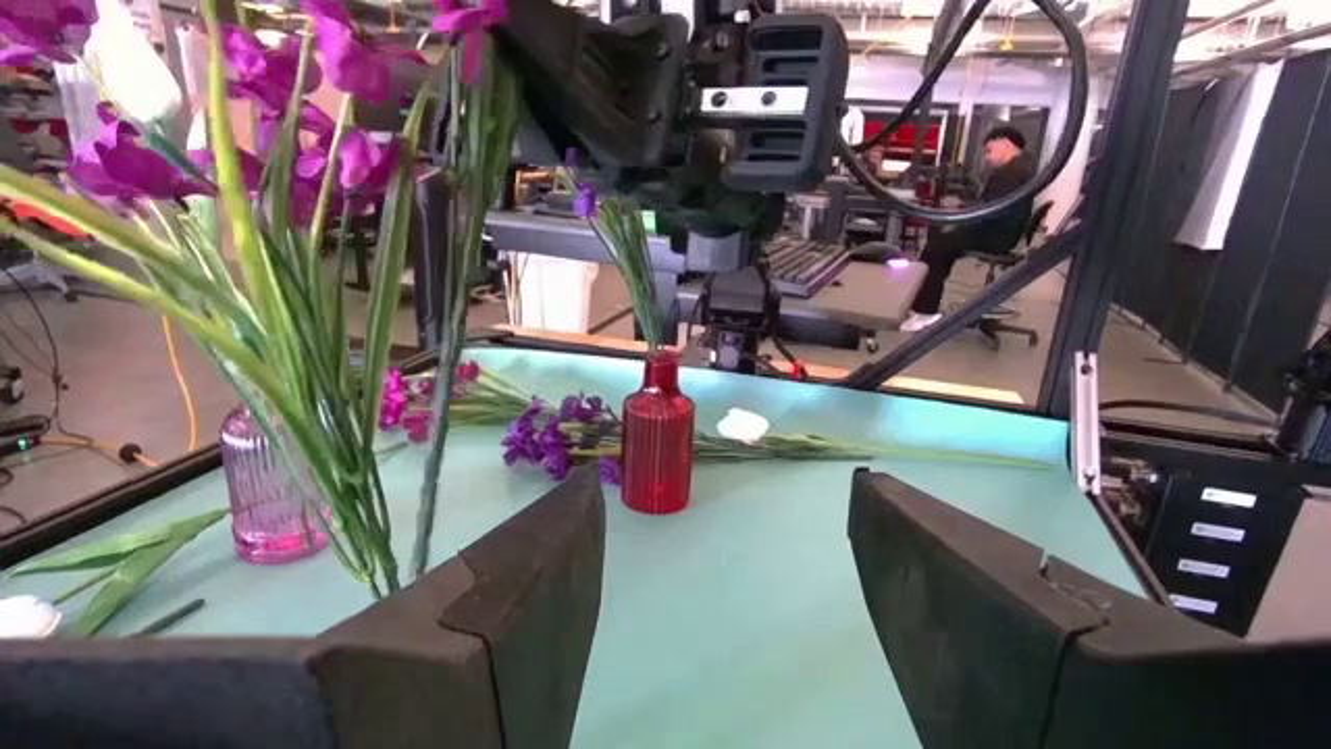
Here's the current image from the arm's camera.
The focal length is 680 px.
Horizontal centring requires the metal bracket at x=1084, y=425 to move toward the left.
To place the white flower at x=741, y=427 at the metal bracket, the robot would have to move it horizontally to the right in the image.
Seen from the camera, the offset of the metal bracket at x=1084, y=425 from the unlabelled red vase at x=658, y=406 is 16.4 inches right, 0.9 inches down and 5.2 inches forward.
